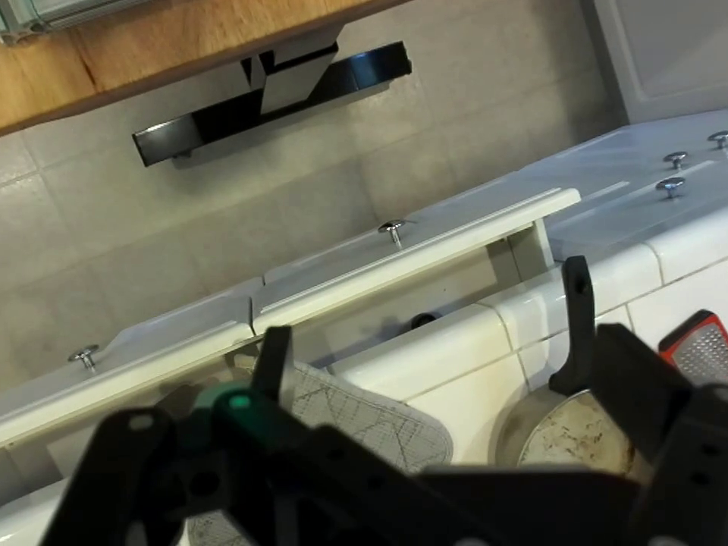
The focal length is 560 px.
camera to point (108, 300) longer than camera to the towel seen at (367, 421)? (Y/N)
Y
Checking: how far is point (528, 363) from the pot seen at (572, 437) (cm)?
Close to 8.6 cm.
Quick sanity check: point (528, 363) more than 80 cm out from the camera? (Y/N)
N
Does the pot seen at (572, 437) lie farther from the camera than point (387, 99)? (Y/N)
N
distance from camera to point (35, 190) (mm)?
That's 1283 mm.
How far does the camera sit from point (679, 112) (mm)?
Somewhere near 1213 mm.
